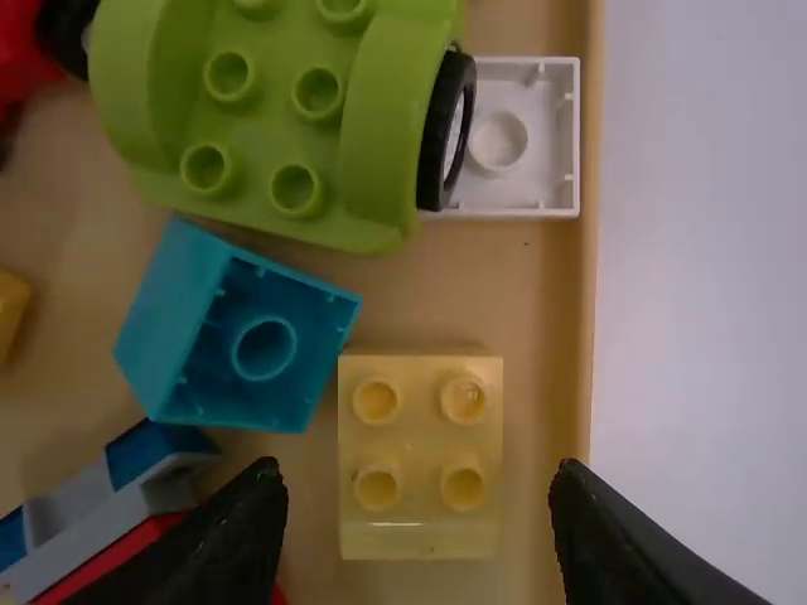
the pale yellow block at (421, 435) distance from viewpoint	96 mm
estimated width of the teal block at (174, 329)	42 mm
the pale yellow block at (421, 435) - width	32 mm
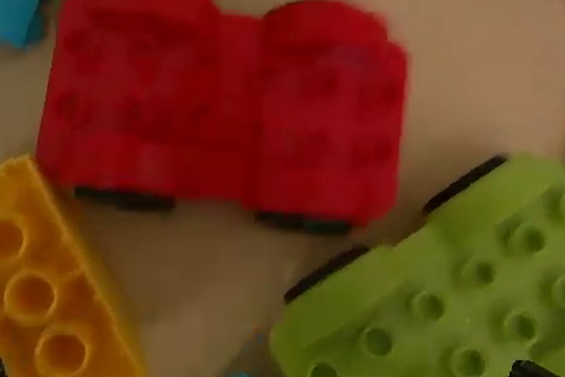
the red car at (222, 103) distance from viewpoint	131 mm
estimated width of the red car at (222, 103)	51 mm
